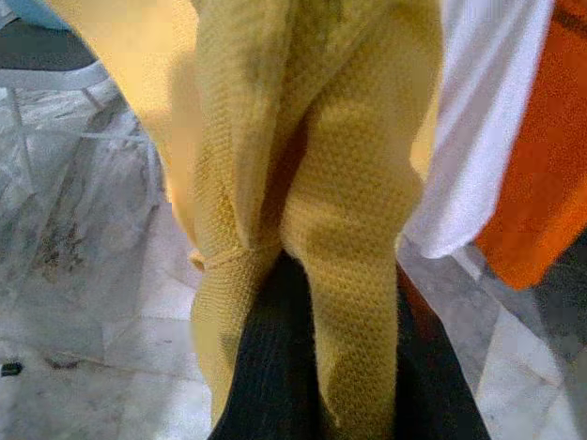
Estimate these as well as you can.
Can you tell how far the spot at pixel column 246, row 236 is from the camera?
Roughly 7.0 centimeters from the viewpoint.
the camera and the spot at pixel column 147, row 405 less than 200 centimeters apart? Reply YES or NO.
YES.
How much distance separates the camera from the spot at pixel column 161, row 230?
102.3 centimeters or so.
